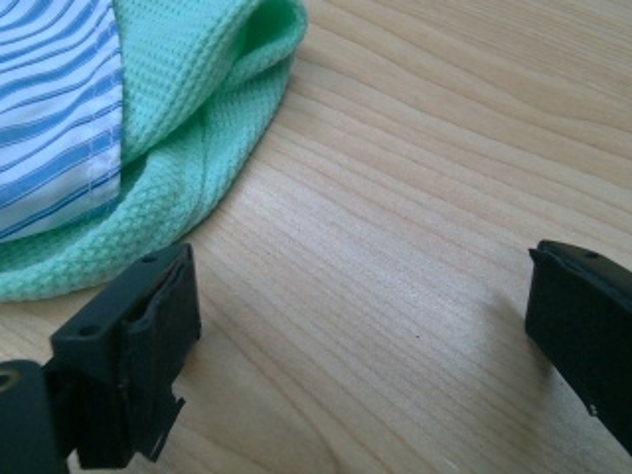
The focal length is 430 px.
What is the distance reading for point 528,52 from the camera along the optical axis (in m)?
0.149

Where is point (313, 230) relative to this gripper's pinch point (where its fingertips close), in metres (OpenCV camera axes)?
(-0.013, -0.008, 0.005)

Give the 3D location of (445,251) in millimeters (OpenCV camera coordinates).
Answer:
(34, 4, 113)

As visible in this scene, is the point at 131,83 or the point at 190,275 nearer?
the point at 190,275

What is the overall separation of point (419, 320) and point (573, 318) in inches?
1.46

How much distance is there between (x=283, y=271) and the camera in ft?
0.363

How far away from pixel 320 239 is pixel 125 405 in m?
0.064

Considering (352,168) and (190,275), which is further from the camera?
(352,168)

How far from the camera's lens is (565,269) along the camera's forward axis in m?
0.076

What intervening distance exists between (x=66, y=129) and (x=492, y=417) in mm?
124

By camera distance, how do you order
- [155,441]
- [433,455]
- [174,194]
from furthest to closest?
[174,194] > [433,455] > [155,441]

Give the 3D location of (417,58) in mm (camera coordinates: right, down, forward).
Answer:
(36, -62, 148)

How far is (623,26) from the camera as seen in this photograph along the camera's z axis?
0.155 metres

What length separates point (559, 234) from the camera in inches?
4.53

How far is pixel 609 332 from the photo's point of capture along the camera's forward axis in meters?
0.066

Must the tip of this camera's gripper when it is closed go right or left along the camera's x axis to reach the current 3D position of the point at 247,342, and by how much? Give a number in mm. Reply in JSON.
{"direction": "left", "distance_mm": 28}

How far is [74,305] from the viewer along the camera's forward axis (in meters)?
0.107

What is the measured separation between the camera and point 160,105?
0.115 m

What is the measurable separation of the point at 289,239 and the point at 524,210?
66mm

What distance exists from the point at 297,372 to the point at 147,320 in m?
0.045

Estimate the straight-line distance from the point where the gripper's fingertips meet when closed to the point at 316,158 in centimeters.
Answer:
3.6

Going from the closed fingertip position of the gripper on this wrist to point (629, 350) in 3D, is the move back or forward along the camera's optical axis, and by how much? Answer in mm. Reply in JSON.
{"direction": "back", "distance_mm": 49}

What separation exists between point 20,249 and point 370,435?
97 millimetres

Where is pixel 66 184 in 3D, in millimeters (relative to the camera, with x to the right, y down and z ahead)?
(-60, -13, 104)

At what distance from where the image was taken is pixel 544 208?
119 mm

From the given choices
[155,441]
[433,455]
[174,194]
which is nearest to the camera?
[155,441]
